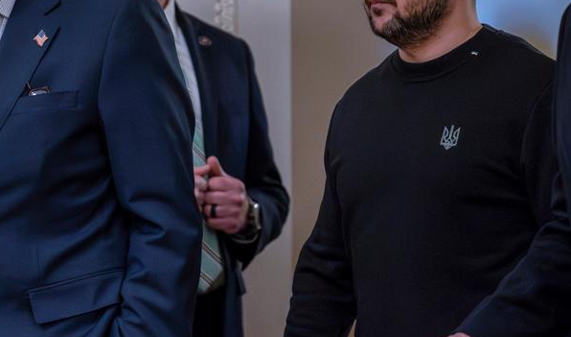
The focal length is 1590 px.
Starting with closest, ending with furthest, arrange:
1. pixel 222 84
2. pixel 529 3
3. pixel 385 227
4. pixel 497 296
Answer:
pixel 497 296 < pixel 385 227 < pixel 222 84 < pixel 529 3

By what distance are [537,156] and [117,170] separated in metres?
0.76

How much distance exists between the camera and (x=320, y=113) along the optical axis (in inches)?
174

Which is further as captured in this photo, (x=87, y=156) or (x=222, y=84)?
(x=222, y=84)

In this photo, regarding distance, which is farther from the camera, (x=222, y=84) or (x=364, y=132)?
(x=222, y=84)

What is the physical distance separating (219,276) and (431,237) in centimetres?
83

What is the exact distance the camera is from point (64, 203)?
272 centimetres

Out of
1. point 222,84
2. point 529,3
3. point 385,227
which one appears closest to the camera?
point 385,227

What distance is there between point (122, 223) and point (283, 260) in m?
1.55

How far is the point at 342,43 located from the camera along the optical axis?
4457mm

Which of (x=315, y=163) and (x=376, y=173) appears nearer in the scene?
(x=376, y=173)

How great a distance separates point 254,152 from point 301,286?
840 millimetres

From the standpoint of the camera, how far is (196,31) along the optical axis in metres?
3.89

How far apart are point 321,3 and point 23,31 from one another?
1.69 meters

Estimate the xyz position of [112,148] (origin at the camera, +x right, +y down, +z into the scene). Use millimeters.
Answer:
(-295, -35, 2748)

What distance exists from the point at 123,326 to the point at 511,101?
0.84 meters

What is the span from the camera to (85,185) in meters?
2.76

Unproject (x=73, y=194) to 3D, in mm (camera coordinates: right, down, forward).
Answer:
(-360, 43, 2737)

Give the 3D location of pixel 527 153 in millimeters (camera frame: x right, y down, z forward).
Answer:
(439, -27, 2872)

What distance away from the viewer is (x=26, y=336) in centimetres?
267

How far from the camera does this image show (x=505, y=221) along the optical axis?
114 inches

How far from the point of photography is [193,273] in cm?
276

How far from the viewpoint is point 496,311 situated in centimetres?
248
